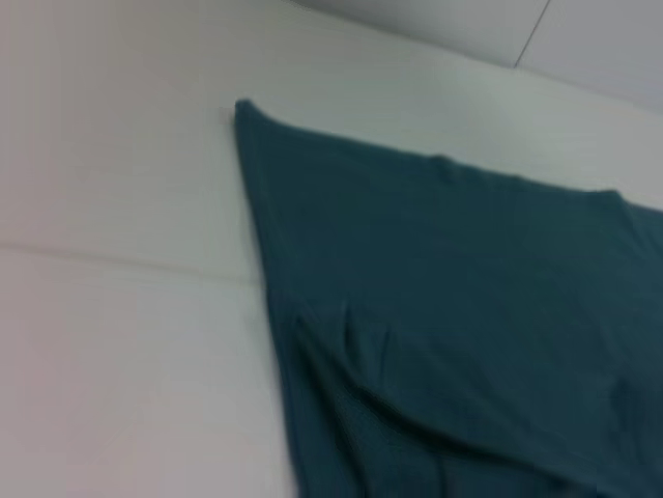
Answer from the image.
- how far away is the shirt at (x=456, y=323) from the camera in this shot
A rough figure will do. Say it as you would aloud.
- thirty-six centimetres
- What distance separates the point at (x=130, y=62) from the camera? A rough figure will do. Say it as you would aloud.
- fifty centimetres
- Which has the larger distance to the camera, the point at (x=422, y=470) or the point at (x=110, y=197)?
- the point at (x=110, y=197)
